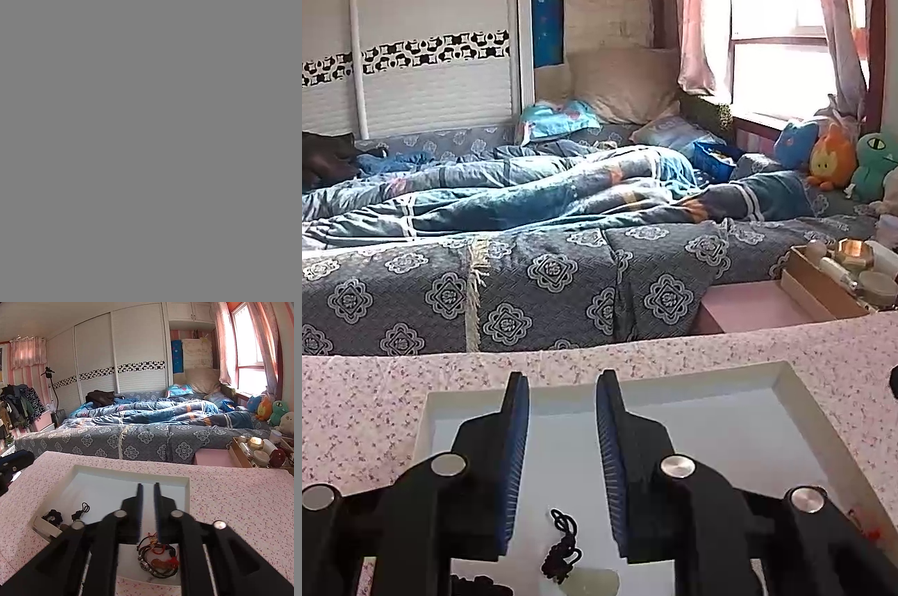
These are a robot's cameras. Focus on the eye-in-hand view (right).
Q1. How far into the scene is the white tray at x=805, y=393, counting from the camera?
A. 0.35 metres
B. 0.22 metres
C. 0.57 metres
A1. A

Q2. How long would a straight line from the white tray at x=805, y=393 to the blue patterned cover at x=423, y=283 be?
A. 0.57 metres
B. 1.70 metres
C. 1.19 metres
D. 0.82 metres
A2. A

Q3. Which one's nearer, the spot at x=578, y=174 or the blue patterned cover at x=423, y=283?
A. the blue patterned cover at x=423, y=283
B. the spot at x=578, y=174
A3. A

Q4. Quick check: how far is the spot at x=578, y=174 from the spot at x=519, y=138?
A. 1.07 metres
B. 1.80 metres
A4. A

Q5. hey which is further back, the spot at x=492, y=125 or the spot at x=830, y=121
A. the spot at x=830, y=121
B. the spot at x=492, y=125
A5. B

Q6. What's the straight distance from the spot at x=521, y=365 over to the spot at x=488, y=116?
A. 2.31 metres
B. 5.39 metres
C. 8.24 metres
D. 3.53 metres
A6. A

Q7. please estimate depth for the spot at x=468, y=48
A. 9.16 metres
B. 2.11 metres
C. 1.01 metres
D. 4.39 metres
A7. B

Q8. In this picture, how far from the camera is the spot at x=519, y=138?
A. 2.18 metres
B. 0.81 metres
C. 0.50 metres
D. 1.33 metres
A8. A

